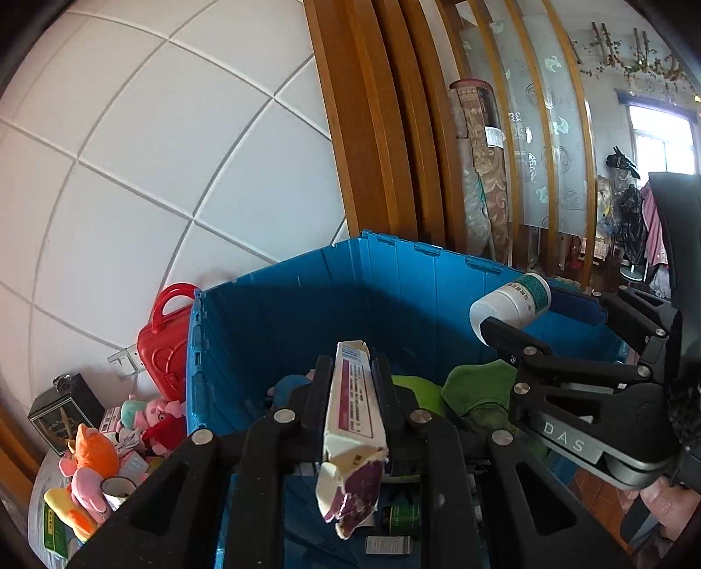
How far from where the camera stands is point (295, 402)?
0.089 meters

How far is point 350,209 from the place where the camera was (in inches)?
28.90

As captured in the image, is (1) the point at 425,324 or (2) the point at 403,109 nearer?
(1) the point at 425,324

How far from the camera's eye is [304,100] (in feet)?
2.090

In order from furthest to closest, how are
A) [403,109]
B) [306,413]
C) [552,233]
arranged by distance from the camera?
1. [552,233]
2. [403,109]
3. [306,413]

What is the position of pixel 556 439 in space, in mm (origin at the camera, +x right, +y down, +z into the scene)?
(76, 53, 66)

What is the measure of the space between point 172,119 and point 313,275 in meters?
0.565

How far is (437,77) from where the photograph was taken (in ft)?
2.214

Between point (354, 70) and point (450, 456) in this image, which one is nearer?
point (450, 456)

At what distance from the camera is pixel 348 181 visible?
2.259 ft

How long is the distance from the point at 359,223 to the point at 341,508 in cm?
72.7

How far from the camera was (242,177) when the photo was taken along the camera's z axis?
62.5 centimetres

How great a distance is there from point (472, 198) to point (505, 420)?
0.861 m

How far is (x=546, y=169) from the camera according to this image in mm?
886

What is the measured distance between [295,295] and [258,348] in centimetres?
14.0

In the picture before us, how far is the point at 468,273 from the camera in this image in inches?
14.17

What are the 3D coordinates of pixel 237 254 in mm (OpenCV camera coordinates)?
(-306, -113, 681)
